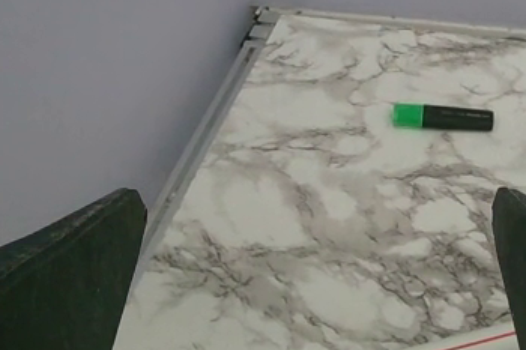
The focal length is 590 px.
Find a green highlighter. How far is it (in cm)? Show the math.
Position in the image: (408, 116)
Edge pixels: (392, 114), (493, 121)
Apparent size = √((493 - 392)² + (121 - 114)²) = 101 px
Real size ≈ 10.4 cm
Distance = focal length · real size / apparent size = 590 · 10.4 / 101 = 60.8 cm
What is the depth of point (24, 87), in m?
0.47
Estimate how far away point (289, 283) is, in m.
0.54
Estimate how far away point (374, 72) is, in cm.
68.6
